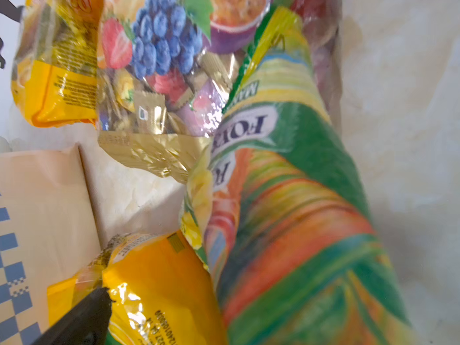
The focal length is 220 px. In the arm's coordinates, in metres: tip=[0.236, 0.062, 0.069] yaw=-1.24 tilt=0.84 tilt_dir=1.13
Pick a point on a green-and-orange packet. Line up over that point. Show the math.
Green-and-orange packet: pixel (336, 333)
Spot straight below the gripper: (270, 261)
Gap right in the image ≈ 0.049 m
Gap up in the image ≈ 0.012 m, ignoring height (the point only appears below the landing spot because of the viewpoint)
Image right, in the arm's axes = (cos(yaw), sin(yaw)) = (cos(-1.24), sin(-1.24)) = (0.325, -0.946)
Image up, in the arm's axes = (-sin(yaw), cos(yaw)) = (0.946, 0.325)
Move = gap right · image right + gap up · image up = 0.049 · (0.325, -0.946) + 0.012 · (0.946, 0.325) = (0.027, -0.042) m
Target = tip + move = (0.236, 0.062) + (0.027, -0.042) = (0.263, 0.020) m
Distance to move = √(0.027² + (-0.042)²) = 0.050 m
Lined up before moving (within 0.02 m)? 0.050 ≥ 0.02, so no
